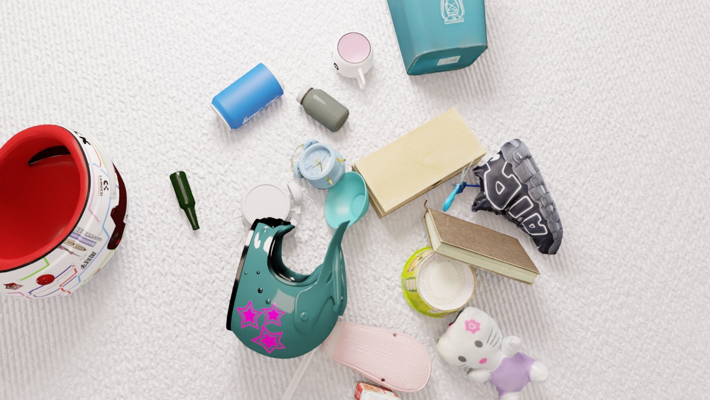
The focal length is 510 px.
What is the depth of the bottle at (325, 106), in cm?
107.6
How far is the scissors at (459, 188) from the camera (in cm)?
103.8
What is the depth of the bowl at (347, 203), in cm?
103.8
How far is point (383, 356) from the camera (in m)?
0.969
